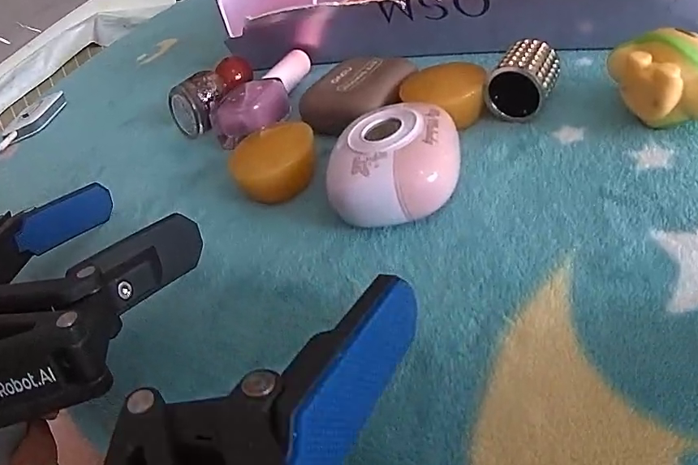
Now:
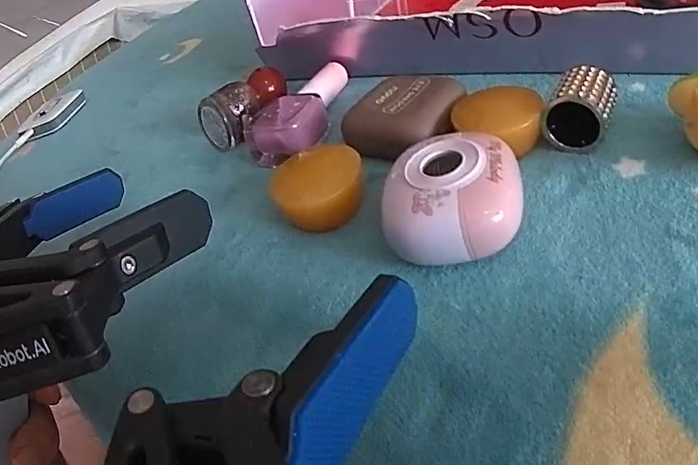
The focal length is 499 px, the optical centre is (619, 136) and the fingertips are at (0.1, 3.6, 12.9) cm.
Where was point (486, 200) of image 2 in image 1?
[421, 161]
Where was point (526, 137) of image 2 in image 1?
[469, 108]
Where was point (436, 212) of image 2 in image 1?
[372, 172]
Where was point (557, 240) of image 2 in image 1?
[492, 202]
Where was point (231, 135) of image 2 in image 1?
[199, 121]
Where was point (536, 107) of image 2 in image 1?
[480, 80]
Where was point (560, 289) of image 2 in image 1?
[490, 247]
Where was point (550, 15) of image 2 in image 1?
out of view
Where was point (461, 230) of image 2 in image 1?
[395, 190]
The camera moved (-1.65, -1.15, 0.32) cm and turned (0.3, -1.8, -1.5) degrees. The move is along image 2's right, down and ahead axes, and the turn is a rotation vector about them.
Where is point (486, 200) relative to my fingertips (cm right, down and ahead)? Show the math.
In image 1: (421, 161)
Lens distortion: too large to triangulate
Depth by eye ~ 13.6 cm
Right of the camera = (x - centre x) * depth / focal length = (486 - 619) * 13.6 / 499 = -3.6 cm
Down from the camera = (y - centre y) * depth / focal length = (200 - 136) * 13.6 / 499 = 1.7 cm
Offset = (right, down, depth) - fingertips = (-3.6, 1.7, 13.6) - (0.1, 3.6, 12.9) = (-3.7, -1.9, 0.7) cm
If I closed now, would that point be between the fingertips? maybe
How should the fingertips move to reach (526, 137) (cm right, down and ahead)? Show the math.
In image 1: (469, 108)
Lens distortion: too large to triangulate
Depth by eye ~ 18.3 cm
Right of the camera = (x - centre x) * depth / focal length = (526 - 619) * 18.3 / 499 = -3.4 cm
Down from the camera = (y - centre y) * depth / focal length = (137 - 136) * 18.3 / 499 = 0.0 cm
Offset = (right, down, depth) - fingertips = (-3.4, 0.0, 18.3) - (0.1, 3.6, 12.9) = (-3.5, -3.6, 5.4) cm
If I closed now, would that point be between the fingertips? no
